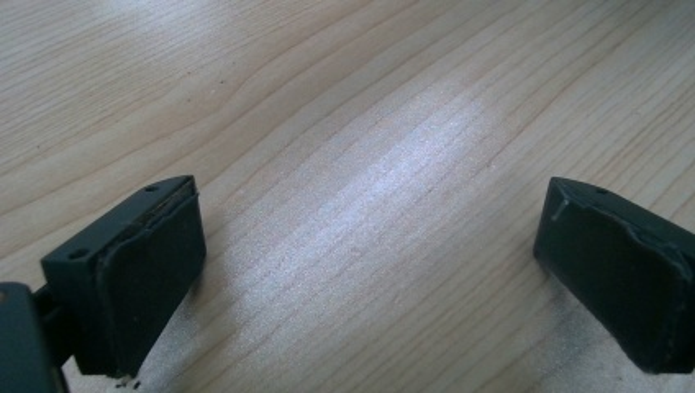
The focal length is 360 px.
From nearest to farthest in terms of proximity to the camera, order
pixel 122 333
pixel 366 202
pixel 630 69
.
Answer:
pixel 122 333 < pixel 366 202 < pixel 630 69

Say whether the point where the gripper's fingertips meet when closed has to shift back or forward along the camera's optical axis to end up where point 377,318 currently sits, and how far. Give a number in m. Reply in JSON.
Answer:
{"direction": "back", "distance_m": 0.019}

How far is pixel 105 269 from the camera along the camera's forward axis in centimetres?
5.7

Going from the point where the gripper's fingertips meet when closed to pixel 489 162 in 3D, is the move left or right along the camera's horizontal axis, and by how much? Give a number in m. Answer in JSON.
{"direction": "right", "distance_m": 0.034}

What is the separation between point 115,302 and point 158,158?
0.061 meters

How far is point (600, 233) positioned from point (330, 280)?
0.062 metres

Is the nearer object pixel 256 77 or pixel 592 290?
pixel 592 290

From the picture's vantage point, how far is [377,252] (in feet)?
0.325

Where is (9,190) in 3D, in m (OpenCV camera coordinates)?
(-0.099, -0.002, 0.103)

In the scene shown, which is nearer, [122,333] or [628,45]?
[122,333]

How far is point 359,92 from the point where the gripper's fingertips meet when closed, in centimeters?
3.8

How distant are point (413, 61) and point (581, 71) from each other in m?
0.060

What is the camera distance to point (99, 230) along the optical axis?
0.062 metres

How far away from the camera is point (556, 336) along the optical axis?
0.300 feet

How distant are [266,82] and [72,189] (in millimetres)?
67

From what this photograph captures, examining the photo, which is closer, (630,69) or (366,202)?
(366,202)

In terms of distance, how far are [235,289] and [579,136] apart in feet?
0.381

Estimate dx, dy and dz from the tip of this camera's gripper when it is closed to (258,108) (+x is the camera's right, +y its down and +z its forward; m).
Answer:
(-0.039, -0.031, 0.005)

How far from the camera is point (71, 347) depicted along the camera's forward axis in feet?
0.188

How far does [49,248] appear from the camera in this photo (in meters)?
0.097

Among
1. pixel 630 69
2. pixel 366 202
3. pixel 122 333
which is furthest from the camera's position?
pixel 630 69

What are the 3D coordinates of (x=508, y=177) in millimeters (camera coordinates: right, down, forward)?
(49, -6, 109)

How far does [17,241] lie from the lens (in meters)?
0.098

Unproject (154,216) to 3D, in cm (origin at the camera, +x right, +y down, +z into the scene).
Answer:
(-3.8, 0.4, 7.0)

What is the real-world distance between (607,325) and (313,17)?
129mm

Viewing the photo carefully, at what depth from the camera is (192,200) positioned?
81 mm

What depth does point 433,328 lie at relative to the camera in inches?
3.61
